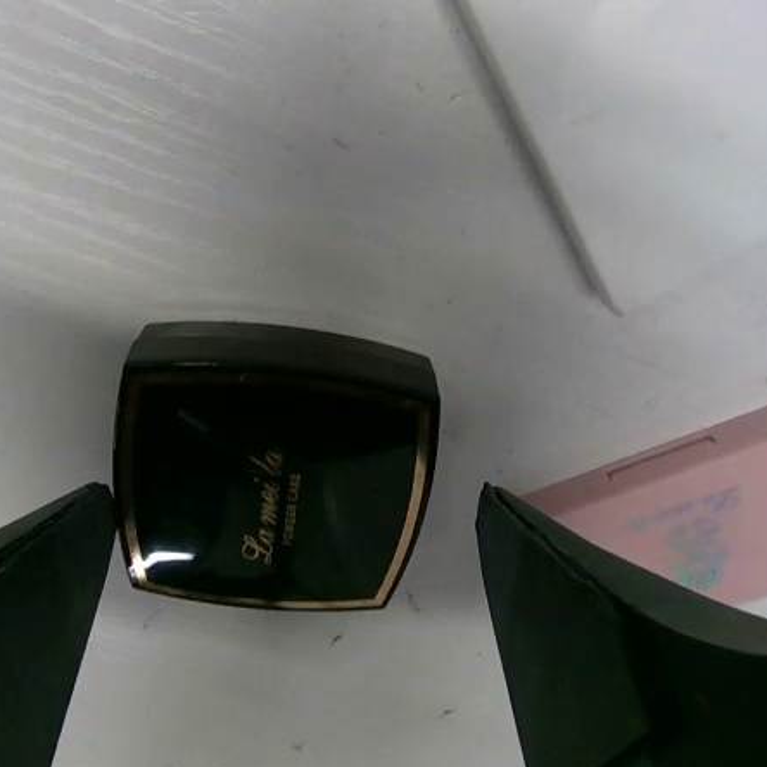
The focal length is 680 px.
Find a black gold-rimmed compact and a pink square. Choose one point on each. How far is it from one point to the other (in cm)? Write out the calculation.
Black gold-rimmed compact: pixel (275, 444), depth ≈ 13.6 cm
Pink square: pixel (735, 510), depth ≈ 16.1 cm
Offset across the image ≈ 10.9 cm
Depth offset = 16.1 - 13.6 = 2.5 cm
Straight-line distance = √(offset across the image² + depth offset²) = √(10.9² + 2.5²) = 11.2 cm
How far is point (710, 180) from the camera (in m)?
0.123
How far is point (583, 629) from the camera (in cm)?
9.1
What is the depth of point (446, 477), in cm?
16.5
